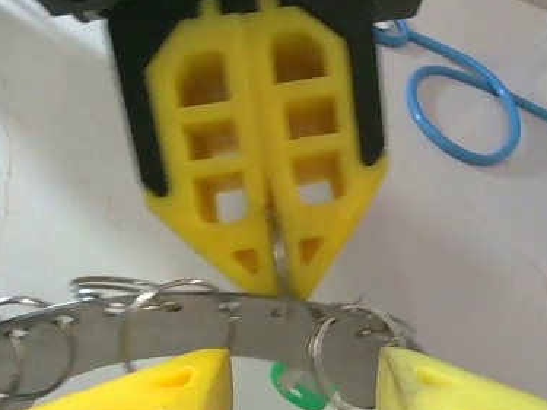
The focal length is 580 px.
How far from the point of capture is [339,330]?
117mm

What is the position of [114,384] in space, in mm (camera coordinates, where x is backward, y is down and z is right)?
(-79, 24, -21)

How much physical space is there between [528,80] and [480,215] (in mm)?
242

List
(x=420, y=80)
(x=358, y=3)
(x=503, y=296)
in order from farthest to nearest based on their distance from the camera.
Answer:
(x=420, y=80)
(x=503, y=296)
(x=358, y=3)

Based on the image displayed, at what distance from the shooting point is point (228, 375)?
0.091m

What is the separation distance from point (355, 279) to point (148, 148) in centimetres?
24.6

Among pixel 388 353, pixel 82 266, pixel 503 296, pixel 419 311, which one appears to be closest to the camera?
pixel 388 353

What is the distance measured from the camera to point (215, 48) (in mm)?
112

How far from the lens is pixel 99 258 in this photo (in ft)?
0.950

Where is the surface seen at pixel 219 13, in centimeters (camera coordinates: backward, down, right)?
(-11.2, -3.8, -1.1)

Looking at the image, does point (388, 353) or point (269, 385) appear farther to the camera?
point (269, 385)

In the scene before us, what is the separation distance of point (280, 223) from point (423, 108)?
0.387 meters

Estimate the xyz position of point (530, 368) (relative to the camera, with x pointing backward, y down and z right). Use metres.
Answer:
(-0.357, 0.102, 0.161)

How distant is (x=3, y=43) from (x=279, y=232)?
0.966ft

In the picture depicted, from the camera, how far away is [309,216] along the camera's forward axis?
0.392ft

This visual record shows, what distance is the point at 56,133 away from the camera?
321 mm

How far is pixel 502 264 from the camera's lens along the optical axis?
0.403 meters

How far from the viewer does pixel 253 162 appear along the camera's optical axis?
11.6cm

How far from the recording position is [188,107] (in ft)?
0.376

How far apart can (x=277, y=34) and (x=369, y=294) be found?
25.3 centimetres

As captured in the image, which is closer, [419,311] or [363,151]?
[363,151]

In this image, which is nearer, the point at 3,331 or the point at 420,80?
the point at 3,331

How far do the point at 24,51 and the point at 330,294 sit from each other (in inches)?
9.18
